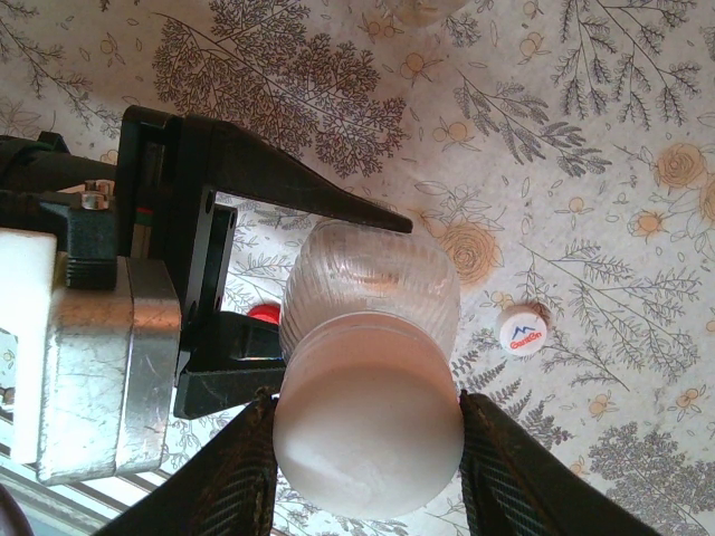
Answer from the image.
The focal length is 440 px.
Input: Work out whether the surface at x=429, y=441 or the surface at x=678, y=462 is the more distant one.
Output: Farther: the surface at x=678, y=462
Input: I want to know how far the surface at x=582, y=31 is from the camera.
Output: I'd estimate 9.8 inches.
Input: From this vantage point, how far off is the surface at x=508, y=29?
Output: It's about 9.8 inches away.
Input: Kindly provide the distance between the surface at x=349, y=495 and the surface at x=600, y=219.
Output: Somewhere around 10.1 inches.
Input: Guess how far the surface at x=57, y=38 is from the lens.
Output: It's 10.0 inches away.
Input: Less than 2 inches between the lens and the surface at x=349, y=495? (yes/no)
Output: No
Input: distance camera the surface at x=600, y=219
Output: Approximately 10.9 inches.
